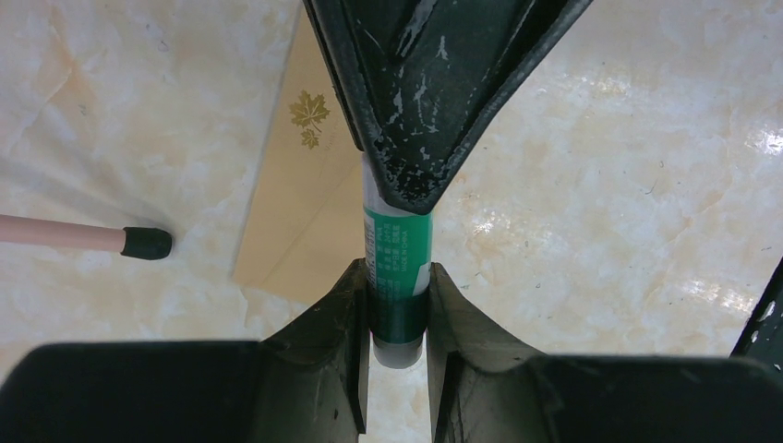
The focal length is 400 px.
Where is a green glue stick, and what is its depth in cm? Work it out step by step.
Pixel: (398, 230)
Opposite edges: (365, 261), (430, 259)
Apparent span = √((430 − 365)² + (261 − 259)²) = 65 px
Real span ≈ 1.8 cm
Distance = focal length × real span / apparent span = 400 × 1.8 / 65 = 11.1 cm
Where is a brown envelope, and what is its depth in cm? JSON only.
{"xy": [303, 240], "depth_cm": 25.1}
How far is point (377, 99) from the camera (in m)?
0.076
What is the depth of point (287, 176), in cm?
24.5
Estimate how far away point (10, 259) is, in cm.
26.3
